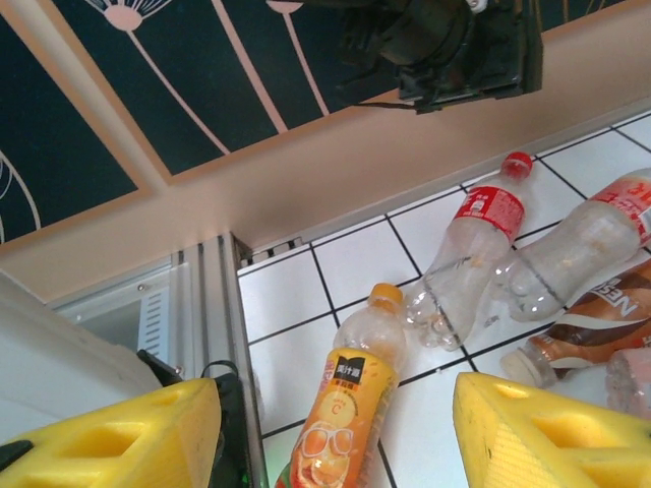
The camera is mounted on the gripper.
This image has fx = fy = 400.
Prompt: If I want to set a napkin beside the brown bottle at <590, 337> on the side facing the orange juice bottle at <351, 402>, which side of the brown bottle at <590, 337> is that in the image, right or left?
A) right B) left
Response: B

Prompt: Switching this landscape shot to portrait by rotating it 90 degrees to the left, is the orange juice bottle at <351, 402> above or below the brown bottle at <590, 337>?
A) above B) below
Response: B

